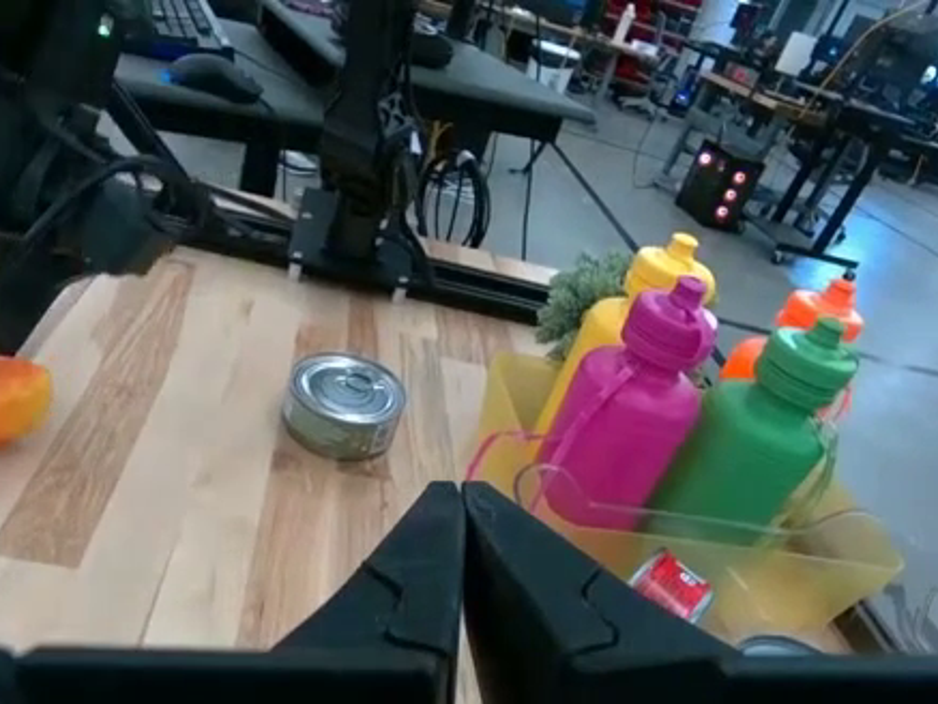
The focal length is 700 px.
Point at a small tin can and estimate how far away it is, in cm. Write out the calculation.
Location: (346, 398)
Endpoints: (289, 393), (397, 420)
Span in pixels = sqrt((397 - 289)^2 + (420 - 393)^2) = 111 px
Physical span: about 7.7 cm
Depth = focal length * physical span / span in pixels = 700 * 7.7 / 111 = 48.6 cm
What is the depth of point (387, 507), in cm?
46.1
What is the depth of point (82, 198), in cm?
35.7
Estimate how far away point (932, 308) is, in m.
4.44
